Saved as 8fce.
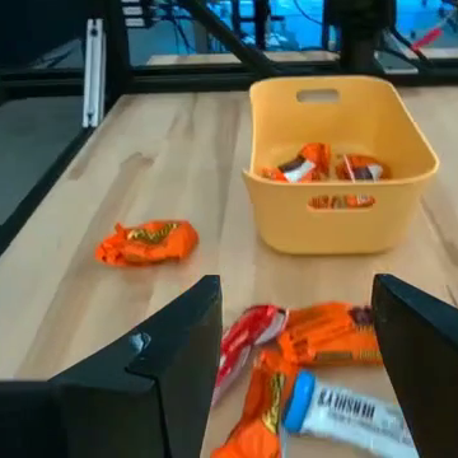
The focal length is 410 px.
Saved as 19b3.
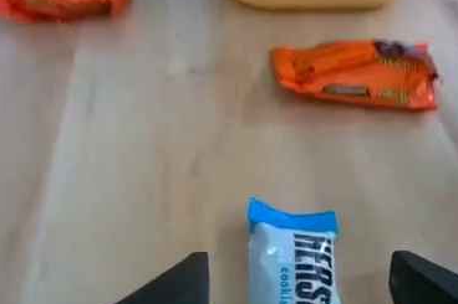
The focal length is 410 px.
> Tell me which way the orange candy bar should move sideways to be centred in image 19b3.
left
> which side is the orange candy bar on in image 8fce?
left
